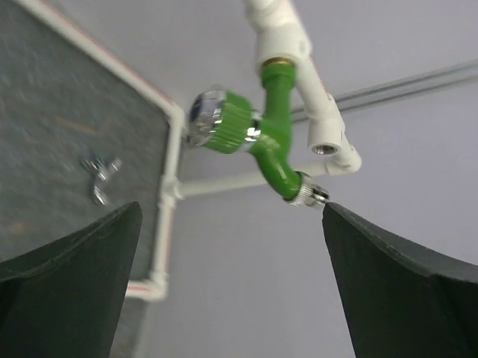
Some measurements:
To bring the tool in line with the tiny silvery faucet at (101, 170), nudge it left.
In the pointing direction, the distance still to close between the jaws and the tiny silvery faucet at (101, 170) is 25.1 cm.
